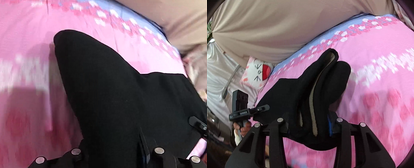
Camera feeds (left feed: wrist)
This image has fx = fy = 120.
Query: Who is nearer to the camera, point column 103, row 163 or point column 116, row 27?
Result: point column 103, row 163
Query: Is point column 26, row 103 less than 7 centimetres out from the lens?
Result: no
Query: In three-dimensional space, how far apart are point column 26, row 103 and point column 101, row 166?
Result: 13.7 centimetres
Query: Range to point column 199, row 61?
Result: 56.6 centimetres
Query: Let me know the depth of point column 36, row 64.
Result: 18.0 centimetres
Query: I want to know how far point column 145, row 48 is from the camera.
Result: 42.0 centimetres
Query: How far apart, point to point, are point column 116, row 27 and point column 199, row 61?
Result: 55.3 centimetres
